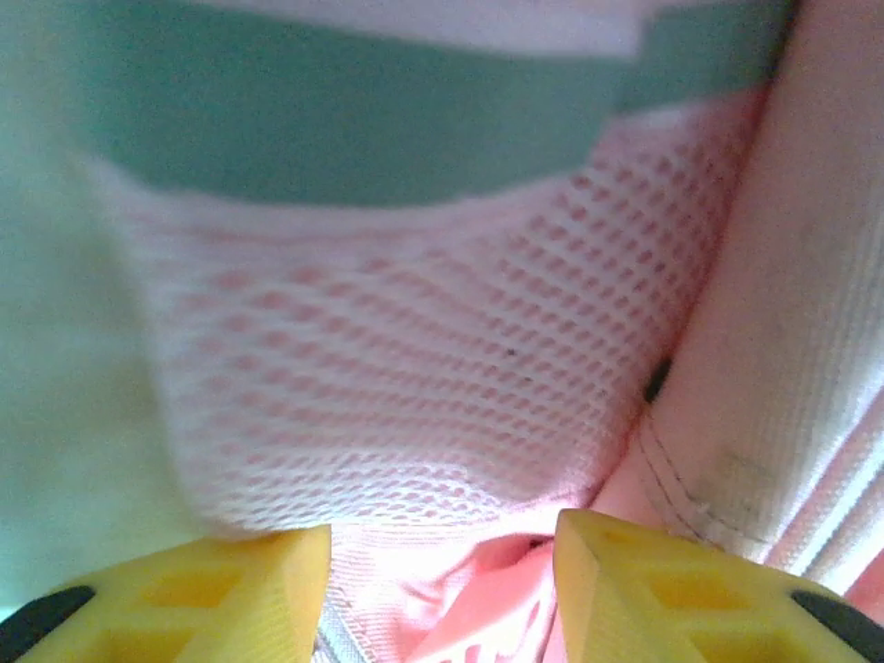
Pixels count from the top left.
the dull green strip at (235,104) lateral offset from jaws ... left: 2 cm
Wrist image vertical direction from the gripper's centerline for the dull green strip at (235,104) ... up
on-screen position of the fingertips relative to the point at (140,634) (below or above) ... above
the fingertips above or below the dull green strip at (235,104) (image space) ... below
